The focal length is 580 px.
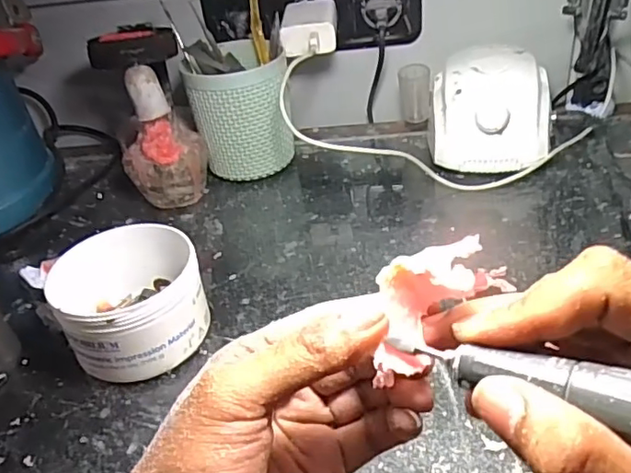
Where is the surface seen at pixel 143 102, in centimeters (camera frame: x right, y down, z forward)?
(-14.3, -11.1, 48.3)

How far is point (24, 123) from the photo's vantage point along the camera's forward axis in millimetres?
538

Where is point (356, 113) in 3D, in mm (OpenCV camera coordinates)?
(45, -136, 645)

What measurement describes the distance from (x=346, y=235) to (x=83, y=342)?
21.4cm

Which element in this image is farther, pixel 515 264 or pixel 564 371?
pixel 515 264

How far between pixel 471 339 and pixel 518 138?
0.35 metres

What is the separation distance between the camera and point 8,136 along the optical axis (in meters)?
0.51

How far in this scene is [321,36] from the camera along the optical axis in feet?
1.75

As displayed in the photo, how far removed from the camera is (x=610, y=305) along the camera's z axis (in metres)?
0.17

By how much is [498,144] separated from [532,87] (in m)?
0.06

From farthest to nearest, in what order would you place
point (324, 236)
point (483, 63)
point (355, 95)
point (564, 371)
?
point (355, 95) > point (483, 63) > point (324, 236) > point (564, 371)

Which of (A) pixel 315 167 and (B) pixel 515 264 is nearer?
(B) pixel 515 264

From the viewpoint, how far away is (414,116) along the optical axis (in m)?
0.58

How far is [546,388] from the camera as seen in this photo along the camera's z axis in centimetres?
16.8

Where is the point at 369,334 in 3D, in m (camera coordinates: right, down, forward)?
(0.019, 0.035, 0.211)

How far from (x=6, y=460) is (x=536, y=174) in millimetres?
453

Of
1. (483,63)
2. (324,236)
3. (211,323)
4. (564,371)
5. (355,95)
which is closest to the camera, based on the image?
(564,371)

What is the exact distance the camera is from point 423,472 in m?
0.30

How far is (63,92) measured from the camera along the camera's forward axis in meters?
0.65

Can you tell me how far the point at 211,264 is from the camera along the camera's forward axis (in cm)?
46.1

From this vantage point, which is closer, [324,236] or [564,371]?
[564,371]

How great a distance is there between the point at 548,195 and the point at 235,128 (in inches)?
10.89

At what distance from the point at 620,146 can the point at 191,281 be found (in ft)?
1.36
